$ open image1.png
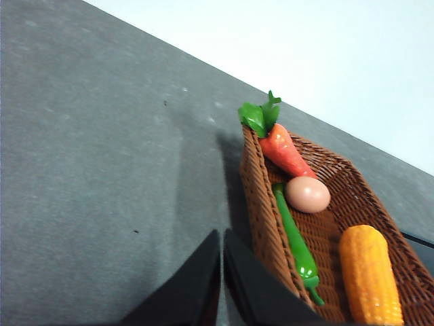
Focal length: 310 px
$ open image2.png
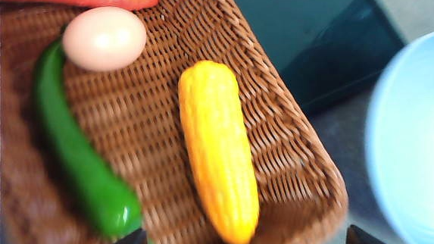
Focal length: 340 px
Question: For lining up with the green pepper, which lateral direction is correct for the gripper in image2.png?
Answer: left

